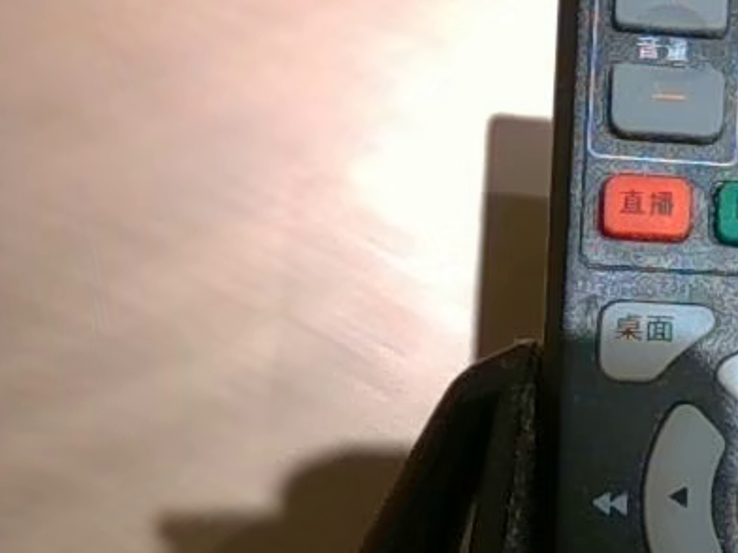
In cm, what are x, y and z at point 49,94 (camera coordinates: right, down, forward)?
(-5.8, -3.4, 26.6)

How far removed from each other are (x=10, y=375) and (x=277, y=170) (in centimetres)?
6.4

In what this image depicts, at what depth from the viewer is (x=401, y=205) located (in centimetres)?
26.4

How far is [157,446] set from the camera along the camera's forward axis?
0.254 m

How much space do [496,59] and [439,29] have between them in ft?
0.042

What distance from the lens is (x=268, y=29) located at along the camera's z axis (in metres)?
0.267

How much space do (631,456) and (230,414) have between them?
175mm

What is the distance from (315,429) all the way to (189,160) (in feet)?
0.193

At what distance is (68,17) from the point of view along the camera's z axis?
267 mm

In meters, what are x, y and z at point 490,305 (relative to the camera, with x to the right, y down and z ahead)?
(0.026, 0.006, 0.262)

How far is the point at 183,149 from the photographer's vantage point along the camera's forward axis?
0.266 m

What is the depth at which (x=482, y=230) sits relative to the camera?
10.39 inches

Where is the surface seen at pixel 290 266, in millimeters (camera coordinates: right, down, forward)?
(-14, -2, 263)

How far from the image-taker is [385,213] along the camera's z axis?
0.264m

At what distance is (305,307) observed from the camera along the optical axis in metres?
0.262

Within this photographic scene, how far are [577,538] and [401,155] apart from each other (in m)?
0.183

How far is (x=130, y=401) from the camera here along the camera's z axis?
0.258 meters
